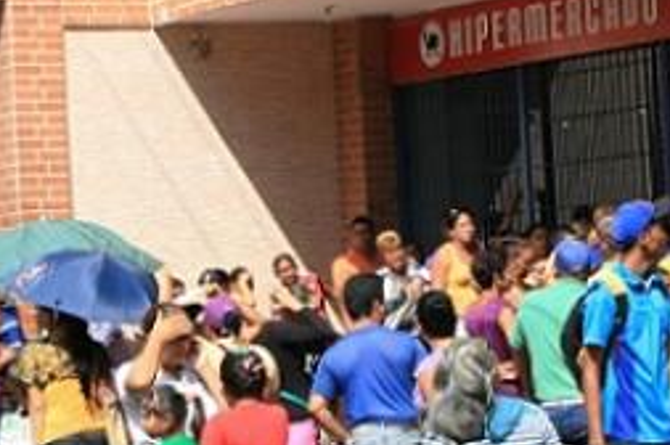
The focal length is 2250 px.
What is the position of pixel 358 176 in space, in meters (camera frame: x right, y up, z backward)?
(0.22, 0.44, -21.16)

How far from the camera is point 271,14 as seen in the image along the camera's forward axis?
20.2 m

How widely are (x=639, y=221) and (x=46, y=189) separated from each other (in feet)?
33.7

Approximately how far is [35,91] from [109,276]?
7.31 metres

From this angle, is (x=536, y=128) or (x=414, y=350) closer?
(x=414, y=350)

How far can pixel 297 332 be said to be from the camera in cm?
1283

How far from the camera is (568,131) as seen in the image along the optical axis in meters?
19.5

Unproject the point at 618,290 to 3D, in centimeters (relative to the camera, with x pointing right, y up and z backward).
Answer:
(126, -30, -1002)

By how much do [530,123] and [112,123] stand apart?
146 inches

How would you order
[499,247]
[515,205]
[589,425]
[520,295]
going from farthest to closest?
[515,205], [499,247], [520,295], [589,425]

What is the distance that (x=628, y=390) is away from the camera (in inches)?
392

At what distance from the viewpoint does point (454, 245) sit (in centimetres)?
1591

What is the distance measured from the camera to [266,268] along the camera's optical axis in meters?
21.0

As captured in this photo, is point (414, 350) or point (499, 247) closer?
point (414, 350)

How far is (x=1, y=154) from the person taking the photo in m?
19.8

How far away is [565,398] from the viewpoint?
418 inches

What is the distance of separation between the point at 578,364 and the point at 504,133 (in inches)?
397

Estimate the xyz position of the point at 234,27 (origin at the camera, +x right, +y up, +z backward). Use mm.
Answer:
(-928, 1794, -20745)

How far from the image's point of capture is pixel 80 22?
65.3 ft

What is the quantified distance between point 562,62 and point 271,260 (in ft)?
11.3

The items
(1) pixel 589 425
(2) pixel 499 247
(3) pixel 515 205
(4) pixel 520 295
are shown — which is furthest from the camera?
(3) pixel 515 205

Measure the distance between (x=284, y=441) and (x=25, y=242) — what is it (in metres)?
6.02

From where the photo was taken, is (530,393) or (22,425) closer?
(530,393)
